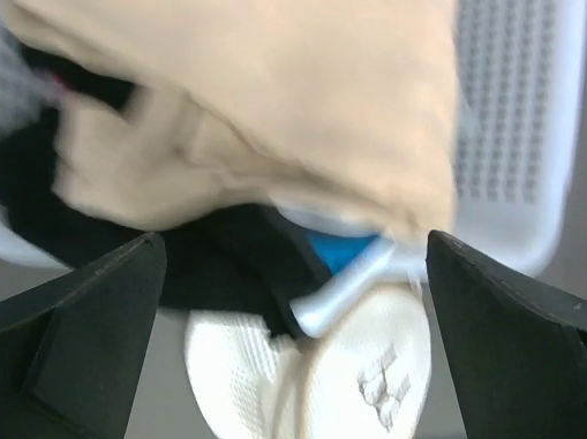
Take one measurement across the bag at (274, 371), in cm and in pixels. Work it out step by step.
Physical size ≈ 19.0 cm
Endpoints: (187, 371), (430, 371)
Apparent size = 430 - 187 = 243 px
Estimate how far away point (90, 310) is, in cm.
9.7
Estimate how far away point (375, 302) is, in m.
0.31
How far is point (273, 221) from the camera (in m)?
0.20
